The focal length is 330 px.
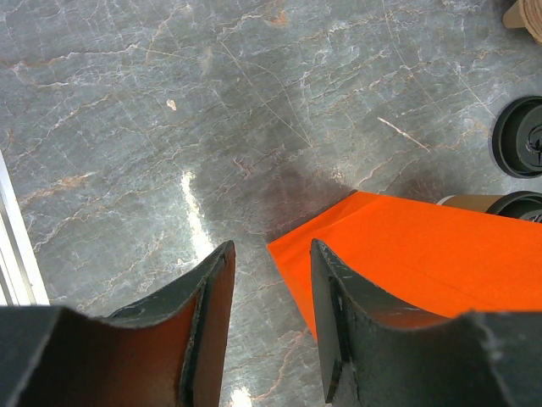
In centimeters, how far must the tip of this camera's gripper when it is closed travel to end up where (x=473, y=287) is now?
9.1

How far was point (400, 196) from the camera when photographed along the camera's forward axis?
0.352 meters

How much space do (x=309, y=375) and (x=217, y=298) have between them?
0.316 m

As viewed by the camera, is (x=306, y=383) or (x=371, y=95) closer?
(x=371, y=95)

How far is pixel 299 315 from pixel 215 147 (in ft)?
0.638

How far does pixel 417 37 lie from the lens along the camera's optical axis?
330 mm

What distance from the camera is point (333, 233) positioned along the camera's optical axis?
0.268m

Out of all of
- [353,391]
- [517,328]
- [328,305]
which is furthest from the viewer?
[328,305]

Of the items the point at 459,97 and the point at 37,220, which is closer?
the point at 37,220

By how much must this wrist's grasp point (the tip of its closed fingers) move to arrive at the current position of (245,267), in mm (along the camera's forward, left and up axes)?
(187, 29, -45)

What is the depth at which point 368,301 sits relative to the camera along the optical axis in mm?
81

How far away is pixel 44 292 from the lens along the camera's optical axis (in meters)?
0.307

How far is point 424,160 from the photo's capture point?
351 mm

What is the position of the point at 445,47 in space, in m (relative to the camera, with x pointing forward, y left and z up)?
(0.336, -0.174, 0.160)

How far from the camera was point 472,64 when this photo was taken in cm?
34.4

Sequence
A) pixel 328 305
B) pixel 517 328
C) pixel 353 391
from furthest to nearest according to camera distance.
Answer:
pixel 328 305
pixel 353 391
pixel 517 328

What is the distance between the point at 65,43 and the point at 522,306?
14.20 inches

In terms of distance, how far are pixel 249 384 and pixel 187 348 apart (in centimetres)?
33.2

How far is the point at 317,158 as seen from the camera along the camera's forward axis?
0.331 meters

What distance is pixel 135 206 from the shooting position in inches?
12.16

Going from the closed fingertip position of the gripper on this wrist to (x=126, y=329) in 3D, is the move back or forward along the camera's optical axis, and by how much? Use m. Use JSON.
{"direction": "back", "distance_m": 0.107}

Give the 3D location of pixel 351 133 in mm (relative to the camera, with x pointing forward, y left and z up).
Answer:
(333, -76, 71)

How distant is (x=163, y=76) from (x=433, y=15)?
271 millimetres

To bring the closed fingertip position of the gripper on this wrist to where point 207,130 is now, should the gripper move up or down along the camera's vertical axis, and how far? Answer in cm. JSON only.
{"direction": "up", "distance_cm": 8.8}

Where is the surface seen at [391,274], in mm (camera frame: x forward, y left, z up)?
(183, -64, -38)

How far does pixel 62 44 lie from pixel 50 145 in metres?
0.086
